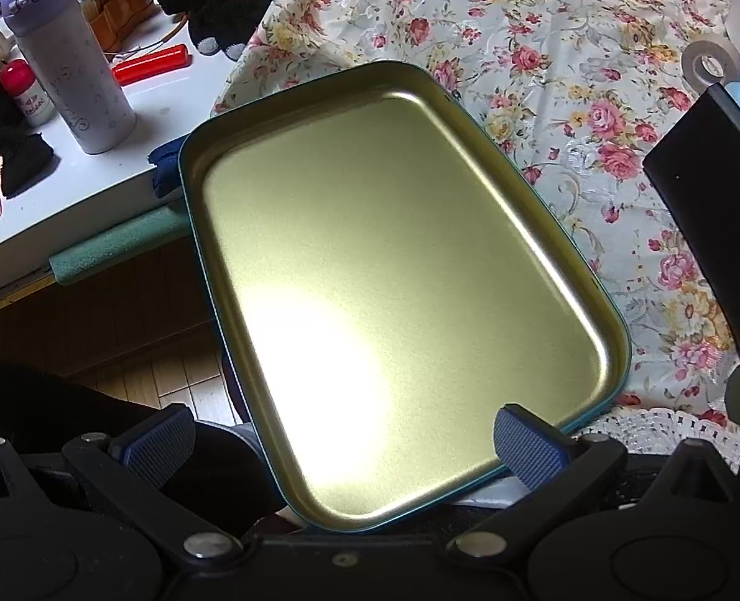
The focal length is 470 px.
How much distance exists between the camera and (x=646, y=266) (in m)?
0.219

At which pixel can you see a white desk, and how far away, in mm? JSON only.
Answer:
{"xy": [11, 232], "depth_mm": 323}

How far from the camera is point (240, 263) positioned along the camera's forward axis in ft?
0.936

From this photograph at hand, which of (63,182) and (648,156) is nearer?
(648,156)

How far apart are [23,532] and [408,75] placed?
357 mm

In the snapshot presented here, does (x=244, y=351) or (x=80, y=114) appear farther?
(x=80, y=114)

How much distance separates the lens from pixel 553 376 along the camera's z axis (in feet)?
0.783

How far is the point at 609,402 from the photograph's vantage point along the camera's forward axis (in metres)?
0.216

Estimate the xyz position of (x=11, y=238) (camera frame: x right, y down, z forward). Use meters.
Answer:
(-0.319, -0.056, 0.322)

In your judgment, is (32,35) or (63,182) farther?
(63,182)

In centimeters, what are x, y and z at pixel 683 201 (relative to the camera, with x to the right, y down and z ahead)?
(16.9, -5.2, 20.4)

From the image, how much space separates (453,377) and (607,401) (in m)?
0.086

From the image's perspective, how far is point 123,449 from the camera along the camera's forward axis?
0.289ft

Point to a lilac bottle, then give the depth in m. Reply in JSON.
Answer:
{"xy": [69, 69], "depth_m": 0.272}

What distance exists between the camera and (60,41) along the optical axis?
0.250 m

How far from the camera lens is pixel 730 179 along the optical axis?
17.4 centimetres

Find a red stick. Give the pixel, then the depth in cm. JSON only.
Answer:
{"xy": [153, 64], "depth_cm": 38.9}

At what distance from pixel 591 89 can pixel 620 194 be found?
3.12 inches

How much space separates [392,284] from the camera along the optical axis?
0.894ft

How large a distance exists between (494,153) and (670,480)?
0.250 metres
